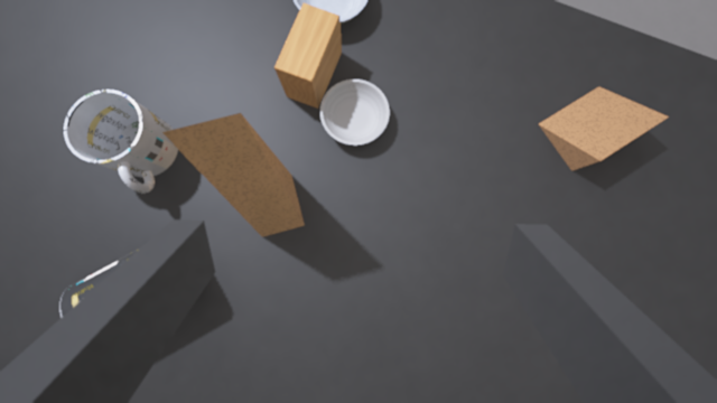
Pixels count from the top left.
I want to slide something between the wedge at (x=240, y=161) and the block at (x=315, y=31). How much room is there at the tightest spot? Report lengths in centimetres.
9.4 centimeters

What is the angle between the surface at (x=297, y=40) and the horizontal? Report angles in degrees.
0°

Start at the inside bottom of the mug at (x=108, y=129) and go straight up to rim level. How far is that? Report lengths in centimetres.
6.9 centimeters

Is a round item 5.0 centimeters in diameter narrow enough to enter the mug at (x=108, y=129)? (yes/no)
yes

